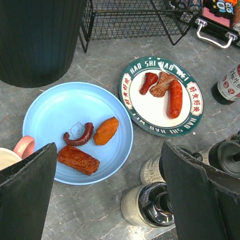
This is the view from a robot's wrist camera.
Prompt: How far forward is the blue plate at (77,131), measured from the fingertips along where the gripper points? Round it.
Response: 17 cm.

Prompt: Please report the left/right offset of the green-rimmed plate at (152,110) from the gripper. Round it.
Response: Right 9 cm.

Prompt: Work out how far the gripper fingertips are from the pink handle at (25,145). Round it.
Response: 19 cm.

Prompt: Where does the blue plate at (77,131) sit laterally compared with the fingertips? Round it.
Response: Left 6 cm.

